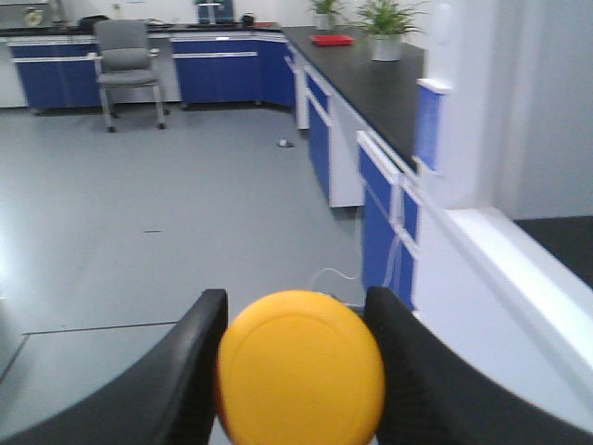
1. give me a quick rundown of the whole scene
Looks like a lab-style room with a grey floor, white and blue cabinets under dark worktops, and a chair and potted plants towards the back. A rounded orange object sits at the bottom of the frame between two dark gripper fingers.
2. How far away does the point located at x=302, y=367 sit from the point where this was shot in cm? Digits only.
9.3
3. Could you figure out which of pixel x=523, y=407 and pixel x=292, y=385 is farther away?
pixel x=292, y=385
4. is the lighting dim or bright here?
bright, fairly even indoor light
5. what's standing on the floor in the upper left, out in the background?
a grey chair
